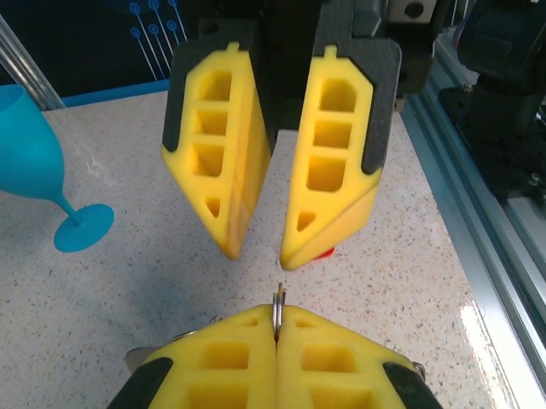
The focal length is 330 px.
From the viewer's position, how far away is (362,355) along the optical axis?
0.215 feet

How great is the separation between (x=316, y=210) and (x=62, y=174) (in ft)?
1.139

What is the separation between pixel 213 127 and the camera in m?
0.109

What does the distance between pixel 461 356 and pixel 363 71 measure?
9.13 inches

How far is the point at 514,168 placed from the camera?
1.103ft

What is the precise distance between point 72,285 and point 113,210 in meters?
0.105

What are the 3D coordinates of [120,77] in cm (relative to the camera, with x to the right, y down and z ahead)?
(-31.9, -26.4, 69.0)

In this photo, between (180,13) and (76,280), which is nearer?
(76,280)

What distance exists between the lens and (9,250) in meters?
0.403

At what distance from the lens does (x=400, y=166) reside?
0.379 metres

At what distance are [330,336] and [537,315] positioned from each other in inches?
10.64

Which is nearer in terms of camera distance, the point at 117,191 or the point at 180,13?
the point at 117,191

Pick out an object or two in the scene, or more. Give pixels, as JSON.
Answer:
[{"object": "red tag", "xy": [322, 256]}, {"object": "small silvery split ring", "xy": [277, 305]}]

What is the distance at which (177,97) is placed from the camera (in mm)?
106

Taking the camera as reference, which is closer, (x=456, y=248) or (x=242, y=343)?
(x=242, y=343)

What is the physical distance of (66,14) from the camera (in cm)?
60.3

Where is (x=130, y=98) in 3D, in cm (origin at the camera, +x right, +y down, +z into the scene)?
(-27.6, -20.5, 64.1)

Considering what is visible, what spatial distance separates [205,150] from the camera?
105mm
